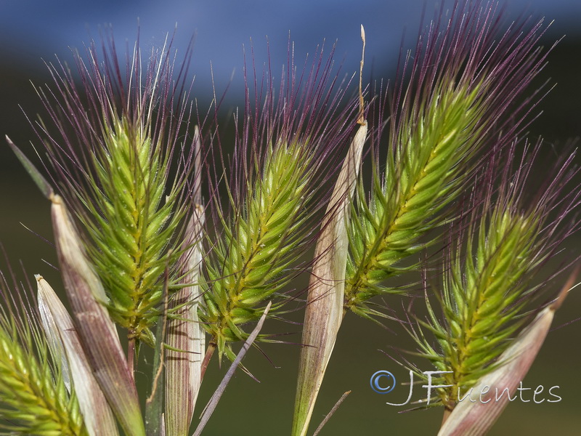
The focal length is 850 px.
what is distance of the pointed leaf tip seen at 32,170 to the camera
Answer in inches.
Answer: The camera is 3.6 in from the pointed leaf tip seen at 32,170.
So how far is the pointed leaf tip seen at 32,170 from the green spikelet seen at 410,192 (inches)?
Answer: About 1.8 in apart.
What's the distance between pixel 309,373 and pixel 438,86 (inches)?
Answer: I'd say 1.6 in.
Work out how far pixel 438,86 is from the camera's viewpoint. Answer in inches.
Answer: Estimated at 4.4 in.
